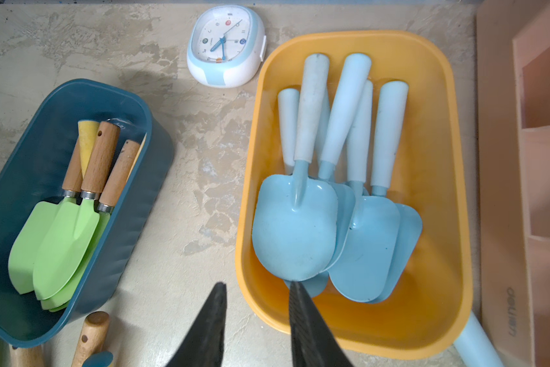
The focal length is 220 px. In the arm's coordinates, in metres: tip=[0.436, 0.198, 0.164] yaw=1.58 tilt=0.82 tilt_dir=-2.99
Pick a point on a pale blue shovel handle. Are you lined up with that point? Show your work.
Pale blue shovel handle: pixel (473, 345)
Where the gripper would land, going straight down: (276, 278)
Offset right in the image: about 0.153 m
Offset up in the image: about -0.041 m
Image right, in the arm's axes = (cos(yaw), sin(yaw)) = (cos(1.58), sin(1.58)) = (-0.009, 1.000)
Image up, in the arm's axes = (-sin(yaw), cos(yaw)) = (-1.000, -0.009)
Move = offset right * image right + offset up * image up = 0.153 * (-0.009, 1.000) + (-0.041) * (-1.000, -0.009) = (0.040, 0.153) m
New position = tip + move = (0.436, 0.198) + (0.040, 0.153) = (0.476, 0.351) m
Length of the move = sqrt(0.040^2 + 0.153^2) = 0.158 m
Lined up (within 0.02 m)? 0.158 >= 0.02, so no
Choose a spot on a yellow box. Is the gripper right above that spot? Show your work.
Yellow box: pixel (410, 326)
Where the gripper would land, going straight down: (276, 278)
Offset right in the image: about 0.101 m
Offset up in the image: about -0.027 m
Image right, in the arm's axes = (cos(yaw), sin(yaw)) = (cos(1.58), sin(1.58)) = (-0.009, 1.000)
Image up, in the arm's axes = (-sin(yaw), cos(yaw)) = (-1.000, -0.009)
Move = offset right * image right + offset up * image up = 0.101 * (-0.009, 1.000) + (-0.027) * (-1.000, -0.009) = (0.026, 0.101) m
New position = tip + move = (0.436, 0.198) + (0.026, 0.101) = (0.462, 0.299) m
Length of the move = sqrt(0.026^2 + 0.101^2) = 0.104 m
Lined up (within 0.02 m)? 0.104 >= 0.02, so no
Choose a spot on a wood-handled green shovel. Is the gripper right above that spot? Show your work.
Wood-handled green shovel: pixel (71, 230)
Where the gripper would land, going straight down: (276, 278)
Offset right in the image: about -0.245 m
Offset up in the image: about 0.044 m
Image right, in the arm's axes = (cos(yaw), sin(yaw)) = (cos(1.58), sin(1.58)) = (-0.009, 1.000)
Image up, in the arm's axes = (-sin(yaw), cos(yaw)) = (-1.000, -0.009)
Move = offset right * image right + offset up * image up = -0.245 * (-0.009, 1.000) + 0.044 * (-1.000, -0.009) = (-0.042, -0.245) m
New position = tip + move = (0.436, 0.198) + (-0.042, -0.245) = (0.394, -0.047) m
Length of the move = sqrt((-0.042)^2 + (-0.245)^2) = 0.249 m
Lined up (within 0.02 m)? 0.249 >= 0.02, so no
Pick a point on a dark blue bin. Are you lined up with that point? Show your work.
Dark blue bin: pixel (28, 182)
Where the gripper would land, going straight down: (276, 278)
Offset right in the image: about -0.305 m
Offset up in the image: about 0.098 m
Image right, in the arm's axes = (cos(yaw), sin(yaw)) = (cos(1.58), sin(1.58)) = (-0.009, 1.000)
Image up, in the arm's axes = (-sin(yaw), cos(yaw)) = (-1.000, -0.009)
Move = offset right * image right + offset up * image up = -0.305 * (-0.009, 1.000) + 0.098 * (-1.000, -0.009) = (-0.095, -0.306) m
New position = tip + move = (0.436, 0.198) + (-0.095, -0.306) = (0.341, -0.108) m
Length of the move = sqrt((-0.095)^2 + (-0.306)^2) = 0.320 m
Lined up (within 0.02 m)? 0.320 >= 0.02, so no
